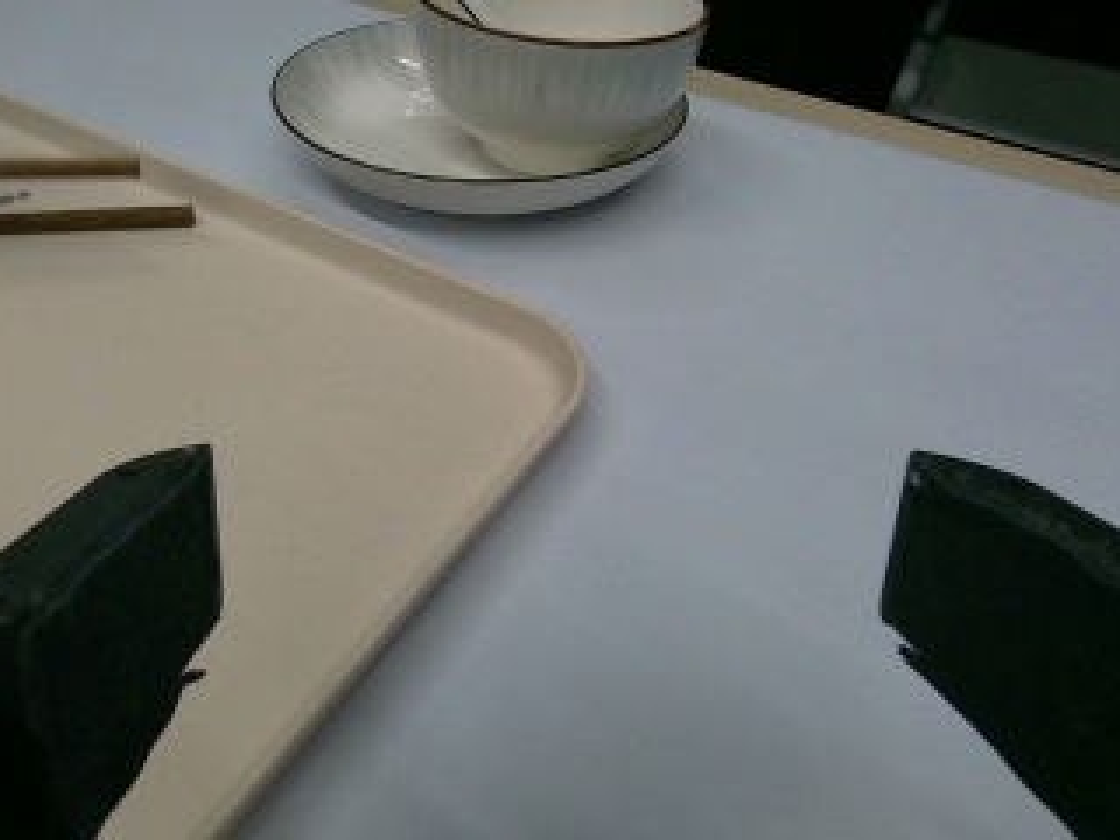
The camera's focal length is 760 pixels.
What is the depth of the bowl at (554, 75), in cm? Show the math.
True size ~ 9.6 cm
Opposite edges: (432, 87), (684, 87)
Size in pixels = 684 - 432 = 252 px
Depth = focal length * true size / size in pixels = 760 * 9.6 / 252 = 29.0 cm
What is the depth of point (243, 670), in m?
0.171
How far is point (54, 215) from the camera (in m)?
0.292
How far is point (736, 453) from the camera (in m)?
0.222
